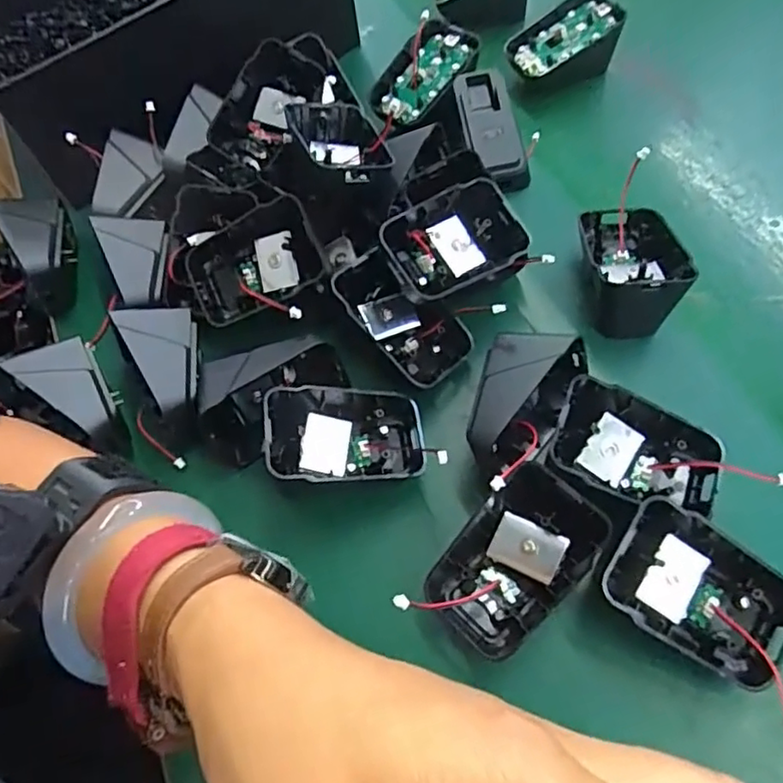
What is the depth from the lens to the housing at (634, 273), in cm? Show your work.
Edges: (638, 208), (638, 338)
True span across the view: about 6.5 cm
Span in pixels = 338 - 208 = 130 px
Focal length: about 630 px
Distance = focal length * true span / span in pixels = 630 * 6.5 / 130 = 31.5 cm
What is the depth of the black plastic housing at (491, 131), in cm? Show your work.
Edges: (472, 72), (510, 192)
True span across the view: about 7.2 cm
Span in pixels = sqrt((510 - 472)^2 + (192 - 72)^2) = 126 px
Distance = focal length * true span / span in pixels = 630 * 7.2 / 126 = 36.0 cm
